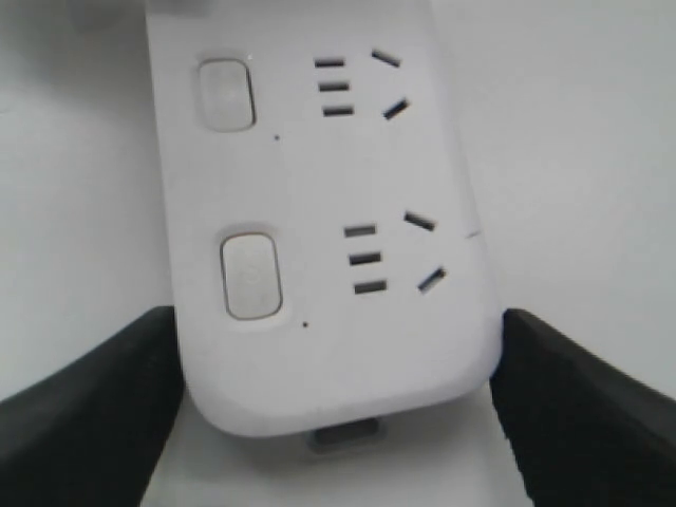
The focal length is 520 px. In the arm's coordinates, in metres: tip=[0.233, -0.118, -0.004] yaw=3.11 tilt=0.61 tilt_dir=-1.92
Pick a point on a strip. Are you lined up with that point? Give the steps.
Strip: pixel (326, 349)
Where the gripper would land, going straight down: (343, 368)
Error right in the image ≈ -0.008 m
Error up in the image ≈ 0.004 m
Image right, in the arm's axes = (cos(yaw), sin(yaw)) = (cos(3.11), sin(3.11)) = (-1.000, 0.032)
Image up, in the arm's axes = (-sin(yaw), cos(yaw)) = (-0.032, -1.000)
Move = error right × image right + error up × image up = -0.008 × (-1.000, 0.032) + 0.004 × (-0.032, -1.000) = (0.008, -0.004) m
Goal = tip + move = (0.233, -0.118) + (0.008, -0.004) = (0.241, -0.122) m
Distance to move = √(0.008² + (-0.004)²) = 0.009 m
Lined up (within 0.02 m)? 0.009 < 0.02, so yes
